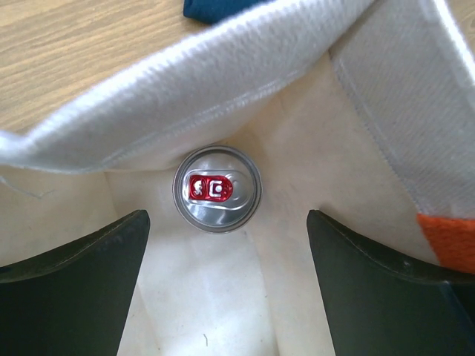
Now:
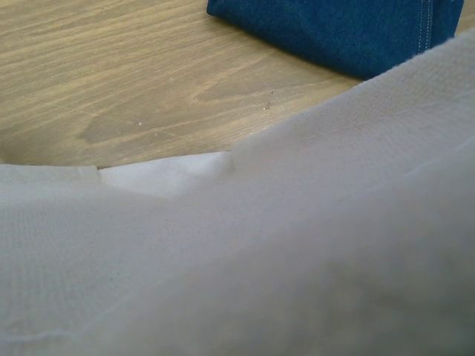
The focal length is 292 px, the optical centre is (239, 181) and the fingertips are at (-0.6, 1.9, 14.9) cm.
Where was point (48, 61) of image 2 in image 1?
[49, 69]
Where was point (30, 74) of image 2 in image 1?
[34, 81]
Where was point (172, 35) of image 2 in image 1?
[155, 37]
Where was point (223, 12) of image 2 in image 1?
[198, 13]
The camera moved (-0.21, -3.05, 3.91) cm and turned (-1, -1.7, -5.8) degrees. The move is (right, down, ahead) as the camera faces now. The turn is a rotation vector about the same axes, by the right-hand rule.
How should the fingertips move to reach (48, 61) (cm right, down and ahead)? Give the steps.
Match in image 1: (49, 69)
Lens distortion: small
Without the rotation = (49, 69) rotated by (1, 1.7, 5.8) degrees = (72, 47)
Disparity in x = 72 − 48 = 24 px
Pixels from centre = 72 − 239 = -167 px
Depth = (focal length × move right − pixels from centre × move ahead) / disparity = (292 × (-0.21) − (-167) × 3.91) / 24 = (-61.32 − (-652.97)) / 24 = 591.65 / 24 = 24.7 cm
Right of the camera ≈ -16.4 cm
Down from the camera ≈ -10.3 cm
Offset = (right, down, depth) − fingertips = (-16.4, -10.3, 24.7) − (-0.6, 1.9, 14.9) = (-15.8, -12.2, 9.8) cm
Would the fingertips close on that exact spot? no
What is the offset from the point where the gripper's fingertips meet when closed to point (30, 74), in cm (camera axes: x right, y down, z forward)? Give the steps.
Match in image 1: (34, 81)
Lens distortion: small
Without the rotation = (34, 81) rotated by (1, 1.7, 5.8) degrees = (57, 58)
Disparity in x = 57 − 30 = 27 px
Pixels from centre = 57 − 239 = -182 px
Depth = (focal length × move right − pixels from centre × move ahead) / disparity = (292 × (-0.21) − (-182) × 3.91) / 27 = (-61.32 − (-711.62)) / 27 = 650.3 / 27 = 24.1 cm
Right of the camera ≈ -17.5 cm
Down from the camera ≈ -9.0 cm
Offset = (right, down, depth) − fingertips = (-17.5, -9.0, 24.1) − (-0.6, 1.9, 14.9) = (-16.9, -10.9, 9.2) cm
Would the fingertips close on that exact spot? no
